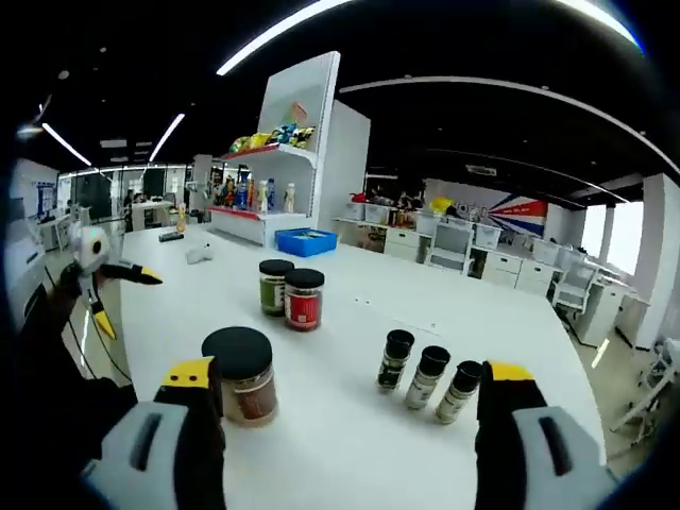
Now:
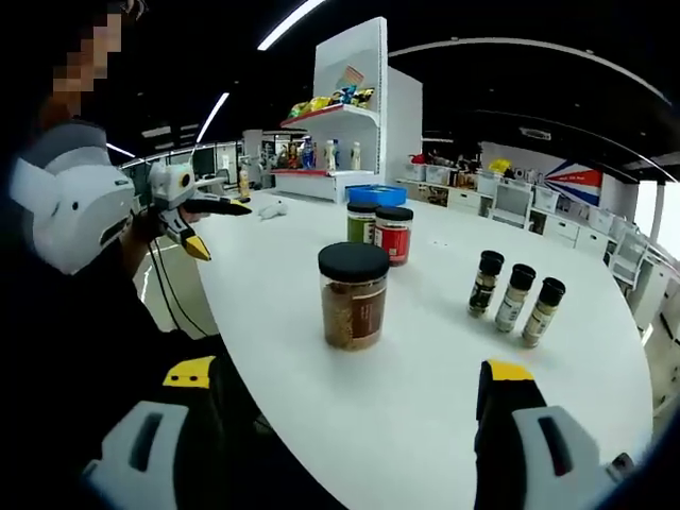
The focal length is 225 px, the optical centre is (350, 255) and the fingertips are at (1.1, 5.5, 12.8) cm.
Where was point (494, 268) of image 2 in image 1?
[401, 352]
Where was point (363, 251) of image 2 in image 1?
[243, 345]
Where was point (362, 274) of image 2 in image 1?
[242, 371]
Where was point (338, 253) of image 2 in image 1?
[221, 343]
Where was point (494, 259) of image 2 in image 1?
[402, 342]
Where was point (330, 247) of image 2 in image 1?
[215, 334]
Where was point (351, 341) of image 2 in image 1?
[246, 421]
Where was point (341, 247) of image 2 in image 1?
[224, 335]
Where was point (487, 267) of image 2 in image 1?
[393, 350]
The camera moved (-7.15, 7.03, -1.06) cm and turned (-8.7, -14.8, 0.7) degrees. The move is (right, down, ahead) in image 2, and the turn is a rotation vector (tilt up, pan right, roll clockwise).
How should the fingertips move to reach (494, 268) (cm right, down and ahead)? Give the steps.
In image 1: (401, 352)
Lens distortion: too large to triangulate
Depth ~ 29.2 cm
Right of the camera ~ 21.9 cm
Down from the camera ~ 2.0 cm
From the fingertips = (right, down, depth) - fingertips = (21.9, 2.0, 29.2) - (1.1, 5.5, 12.8) = (20.8, -3.5, 16.4) cm
If I closed now, would that point be between the fingertips? no
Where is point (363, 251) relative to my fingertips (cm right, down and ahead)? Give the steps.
In image 1: (243, 345)
Lens distortion: too large to triangulate
Depth ~ 27.3 cm
Right of the camera = (x - centre x) * depth / focal length = (363 - 350) * 27.3 / 225 = 1.6 cm
Down from the camera = (y - centre y) * depth / focal length = (251 - 255) * 27.3 / 225 = -0.5 cm
From the fingertips = (right, down, depth) - fingertips = (1.6, -0.5, 27.3) - (1.1, 5.5, 12.8) = (0.5, -6.0, 14.5) cm
If I closed now, would that point be between the fingertips? no
